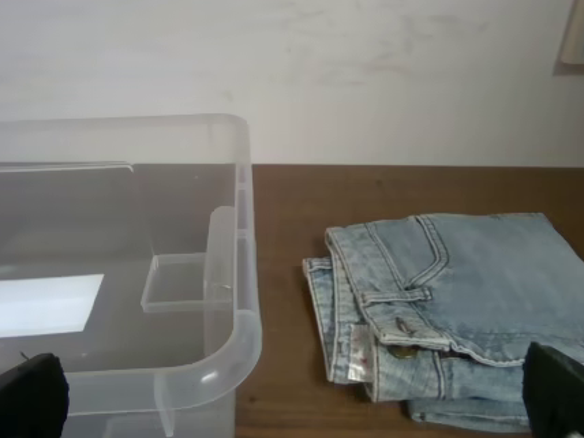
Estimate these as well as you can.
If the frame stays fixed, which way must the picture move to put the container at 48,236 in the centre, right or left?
Right
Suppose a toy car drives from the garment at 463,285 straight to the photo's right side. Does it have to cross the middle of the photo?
No
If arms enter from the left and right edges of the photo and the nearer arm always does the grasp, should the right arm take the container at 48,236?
No
